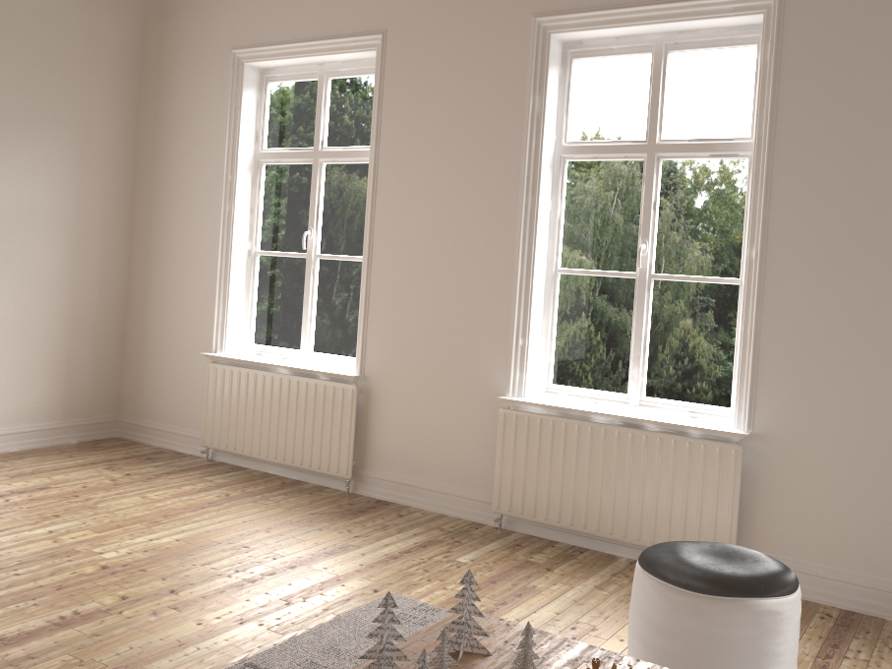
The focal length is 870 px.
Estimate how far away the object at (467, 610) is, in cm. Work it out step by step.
Endpoints: (468, 569), (487, 656)
Physical size: about 22.7 cm
Size in the image = sqrt((487 - 468)^2 + (656 - 569)^2) = 89 px
Depth = focal length * physical size / size in the image = 870 * 22.7 / 89 = 221.9 cm
